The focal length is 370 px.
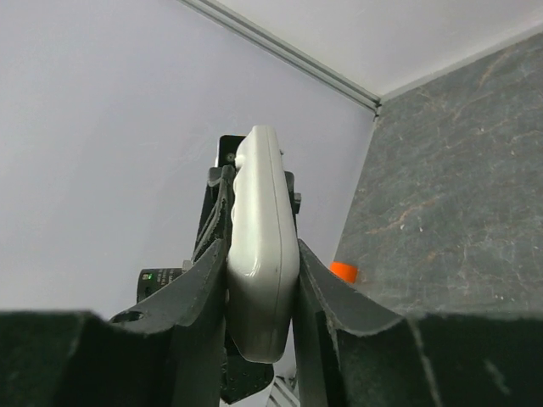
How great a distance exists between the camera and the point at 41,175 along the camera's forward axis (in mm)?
684

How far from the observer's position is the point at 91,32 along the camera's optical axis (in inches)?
28.62

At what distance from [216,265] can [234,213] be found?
0.031 metres

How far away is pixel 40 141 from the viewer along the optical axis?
68.6 cm

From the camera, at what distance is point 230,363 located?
1.084 feet

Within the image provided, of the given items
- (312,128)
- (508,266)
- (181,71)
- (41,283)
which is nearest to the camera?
(508,266)

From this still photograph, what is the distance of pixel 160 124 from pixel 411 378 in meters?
0.798

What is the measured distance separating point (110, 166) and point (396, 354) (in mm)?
776

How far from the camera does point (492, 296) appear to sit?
1.551 feet

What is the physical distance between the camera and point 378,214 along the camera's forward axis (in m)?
0.748

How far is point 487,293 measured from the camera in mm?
480

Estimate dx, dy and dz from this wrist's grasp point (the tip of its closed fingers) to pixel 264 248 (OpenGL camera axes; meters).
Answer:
(0.003, 0.004, 0.042)

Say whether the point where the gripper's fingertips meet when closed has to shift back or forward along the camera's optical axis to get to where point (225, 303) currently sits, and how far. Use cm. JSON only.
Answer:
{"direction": "back", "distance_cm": 3.5}

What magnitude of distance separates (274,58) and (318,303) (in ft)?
2.863

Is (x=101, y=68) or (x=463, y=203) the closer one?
(x=463, y=203)

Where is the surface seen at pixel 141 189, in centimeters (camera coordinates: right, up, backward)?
(-26.9, 2.9, -75.1)

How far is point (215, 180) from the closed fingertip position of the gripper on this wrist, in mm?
136

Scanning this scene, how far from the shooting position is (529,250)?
0.453 m

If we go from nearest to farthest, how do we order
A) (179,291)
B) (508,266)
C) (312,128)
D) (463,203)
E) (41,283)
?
(179,291), (508,266), (463,203), (41,283), (312,128)

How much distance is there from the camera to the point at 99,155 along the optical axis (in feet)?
2.377

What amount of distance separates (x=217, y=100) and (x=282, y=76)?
17.5 centimetres

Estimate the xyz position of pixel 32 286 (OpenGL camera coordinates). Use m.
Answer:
(-0.448, -0.155, -0.672)

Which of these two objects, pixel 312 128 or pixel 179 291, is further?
pixel 312 128

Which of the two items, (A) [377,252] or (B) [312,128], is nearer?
(A) [377,252]

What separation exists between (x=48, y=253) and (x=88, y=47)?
41.6cm

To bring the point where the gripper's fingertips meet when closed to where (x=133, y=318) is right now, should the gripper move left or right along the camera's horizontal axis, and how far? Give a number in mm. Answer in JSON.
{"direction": "left", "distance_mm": 23}

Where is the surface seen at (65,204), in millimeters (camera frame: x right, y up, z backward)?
(-398, -3, -698)
